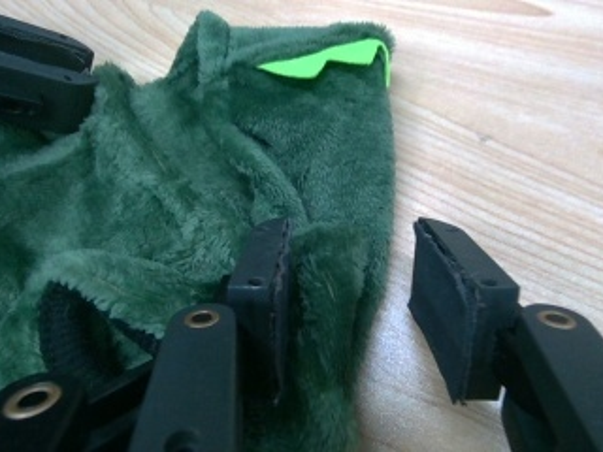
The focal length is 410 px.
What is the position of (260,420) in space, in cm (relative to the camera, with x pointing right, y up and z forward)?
(-0.8, -3.7, 7.7)

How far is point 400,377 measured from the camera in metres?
0.11

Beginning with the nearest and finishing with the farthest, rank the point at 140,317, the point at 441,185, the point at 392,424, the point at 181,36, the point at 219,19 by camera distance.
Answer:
the point at 140,317
the point at 392,424
the point at 441,185
the point at 219,19
the point at 181,36

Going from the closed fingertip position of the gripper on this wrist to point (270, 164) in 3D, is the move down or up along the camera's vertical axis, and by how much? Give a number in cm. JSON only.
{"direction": "up", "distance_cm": 2.2}

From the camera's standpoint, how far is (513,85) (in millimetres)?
139

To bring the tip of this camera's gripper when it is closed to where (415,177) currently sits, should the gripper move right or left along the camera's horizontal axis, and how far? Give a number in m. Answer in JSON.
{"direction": "right", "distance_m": 0.024}

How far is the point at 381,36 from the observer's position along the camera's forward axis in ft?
0.39

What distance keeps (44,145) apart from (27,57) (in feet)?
0.11

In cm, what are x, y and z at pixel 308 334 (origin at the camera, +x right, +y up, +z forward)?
(0.1, -2.2, 8.2)

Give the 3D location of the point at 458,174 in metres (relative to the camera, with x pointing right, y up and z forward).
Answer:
(0.050, 0.017, 0.128)

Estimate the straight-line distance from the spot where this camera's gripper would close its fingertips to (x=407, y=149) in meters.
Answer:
0.05

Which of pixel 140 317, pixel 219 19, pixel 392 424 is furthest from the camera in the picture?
pixel 219 19

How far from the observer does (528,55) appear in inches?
5.62

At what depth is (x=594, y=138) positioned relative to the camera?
12.4 centimetres

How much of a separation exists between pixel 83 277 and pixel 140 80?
0.13m

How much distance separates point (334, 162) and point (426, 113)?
5.8 centimetres

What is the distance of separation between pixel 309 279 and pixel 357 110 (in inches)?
1.90

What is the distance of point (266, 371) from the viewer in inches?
2.87

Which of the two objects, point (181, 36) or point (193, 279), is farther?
point (181, 36)

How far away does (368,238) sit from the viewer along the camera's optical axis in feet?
0.32

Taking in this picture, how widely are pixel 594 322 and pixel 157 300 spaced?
106 mm

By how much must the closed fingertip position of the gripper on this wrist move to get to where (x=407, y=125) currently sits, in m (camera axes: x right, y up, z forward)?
(0.024, 0.042, 0.029)

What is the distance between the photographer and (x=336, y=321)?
8.3 centimetres

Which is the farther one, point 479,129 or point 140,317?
point 479,129

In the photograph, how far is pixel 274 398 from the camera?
7.5 centimetres

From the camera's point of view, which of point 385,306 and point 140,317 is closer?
point 140,317

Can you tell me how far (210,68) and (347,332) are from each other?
0.317 feet
